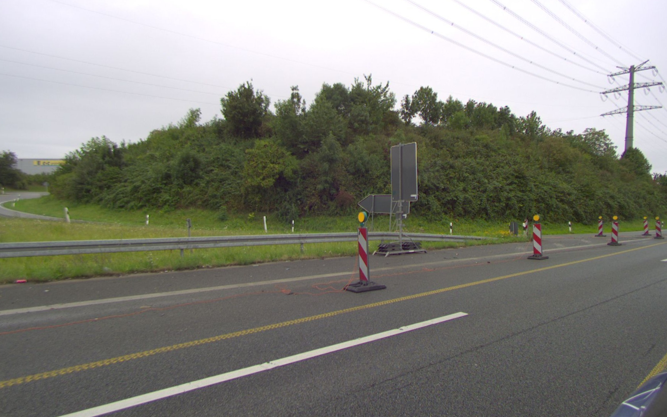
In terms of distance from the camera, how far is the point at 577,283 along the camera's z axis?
326 inches

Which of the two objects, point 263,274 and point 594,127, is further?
point 594,127

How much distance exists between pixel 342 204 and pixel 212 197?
11.8 meters

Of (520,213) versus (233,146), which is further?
(233,146)

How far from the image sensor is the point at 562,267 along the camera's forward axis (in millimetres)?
10911

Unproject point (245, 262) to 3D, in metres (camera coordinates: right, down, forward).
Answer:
(-2.50, 1.47, 10.81)

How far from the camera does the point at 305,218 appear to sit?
33115 mm

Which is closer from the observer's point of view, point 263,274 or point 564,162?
point 263,274

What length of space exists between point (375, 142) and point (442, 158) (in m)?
7.02

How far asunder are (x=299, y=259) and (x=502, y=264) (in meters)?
6.03

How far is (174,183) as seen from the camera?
1435 inches

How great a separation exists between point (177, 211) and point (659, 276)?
33.4 m

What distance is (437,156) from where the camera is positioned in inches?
1569

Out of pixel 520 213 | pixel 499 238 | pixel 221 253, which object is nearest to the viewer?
pixel 221 253

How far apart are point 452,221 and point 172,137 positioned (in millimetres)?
34364

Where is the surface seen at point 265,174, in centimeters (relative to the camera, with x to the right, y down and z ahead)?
(-580, -280, 3251)

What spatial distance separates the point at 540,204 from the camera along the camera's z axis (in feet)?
131

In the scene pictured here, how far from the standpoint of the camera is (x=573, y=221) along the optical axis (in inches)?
1409

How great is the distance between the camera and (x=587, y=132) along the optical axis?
7260cm

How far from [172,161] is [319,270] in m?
31.9

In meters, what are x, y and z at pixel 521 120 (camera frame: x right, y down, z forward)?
(32.54, -14.61, 67.47)

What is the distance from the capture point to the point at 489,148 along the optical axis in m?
47.2

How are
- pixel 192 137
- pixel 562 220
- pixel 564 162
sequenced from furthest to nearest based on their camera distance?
pixel 564 162 → pixel 192 137 → pixel 562 220
